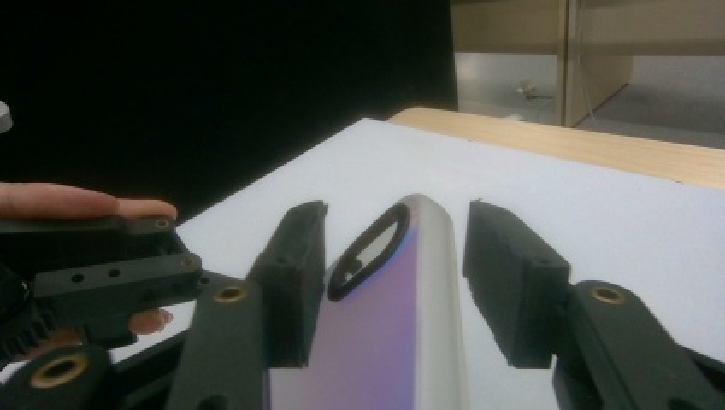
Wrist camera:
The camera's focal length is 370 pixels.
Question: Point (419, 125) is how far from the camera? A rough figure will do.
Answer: approximately 21 inches

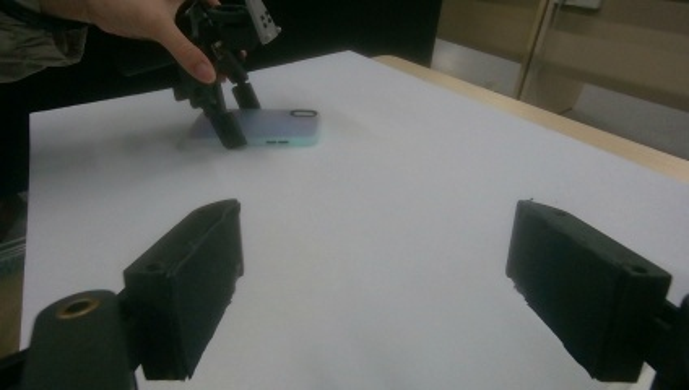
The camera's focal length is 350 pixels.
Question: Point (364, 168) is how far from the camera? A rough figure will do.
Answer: approximately 14 inches

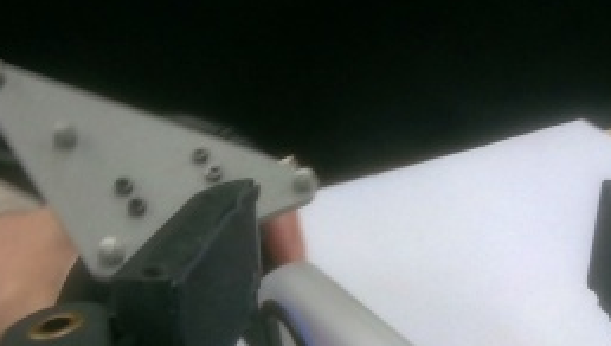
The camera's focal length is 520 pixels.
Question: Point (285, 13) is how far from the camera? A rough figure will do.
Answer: approximately 36 inches

